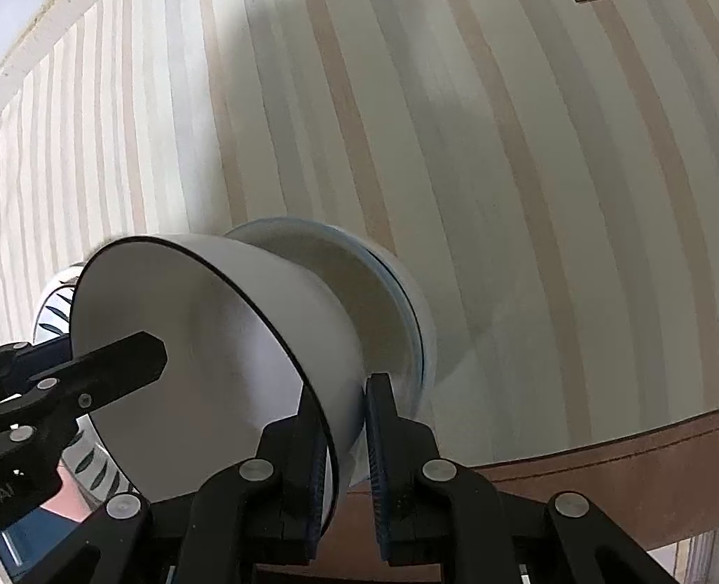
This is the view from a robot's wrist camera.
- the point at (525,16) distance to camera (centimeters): 18
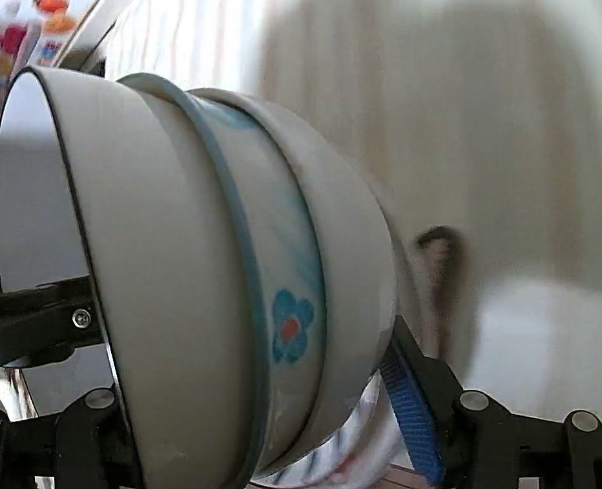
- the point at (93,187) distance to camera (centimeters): 6
